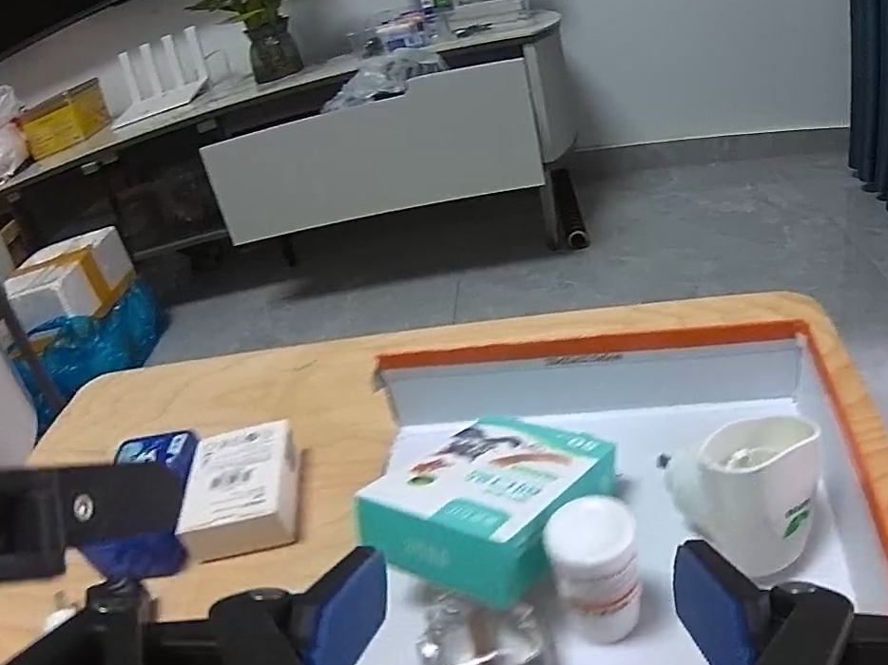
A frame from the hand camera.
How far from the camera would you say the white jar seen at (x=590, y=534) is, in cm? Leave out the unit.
24.6
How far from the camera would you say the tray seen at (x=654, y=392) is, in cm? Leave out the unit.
37.4
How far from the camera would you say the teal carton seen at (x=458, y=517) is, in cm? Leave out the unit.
25.5
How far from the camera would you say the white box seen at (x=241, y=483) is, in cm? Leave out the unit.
34.9
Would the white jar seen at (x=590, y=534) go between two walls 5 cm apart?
yes
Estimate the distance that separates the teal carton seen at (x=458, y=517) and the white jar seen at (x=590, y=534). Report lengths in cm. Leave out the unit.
4.8
